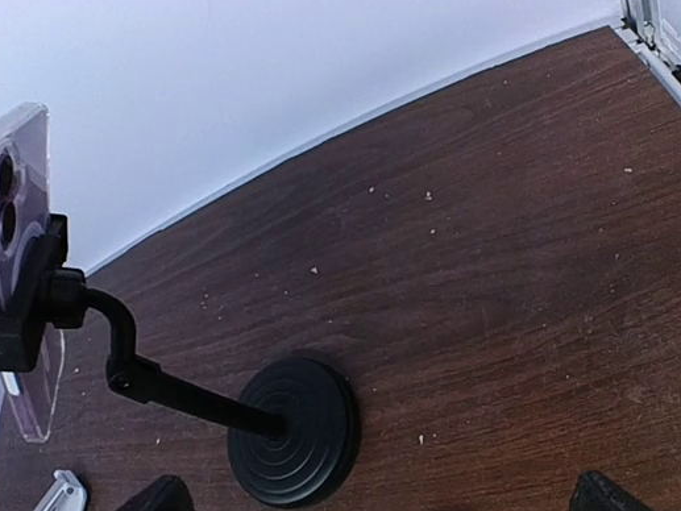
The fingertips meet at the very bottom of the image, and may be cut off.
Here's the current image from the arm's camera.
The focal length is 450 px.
Tell me whether the phone located at (4, 163) sits left of the fingers.
Answer:
Yes
After a 2.6 cm push forward along its pointing axis, is the end effector still shy of the phone located at (4, 163)?
Answer:
Yes
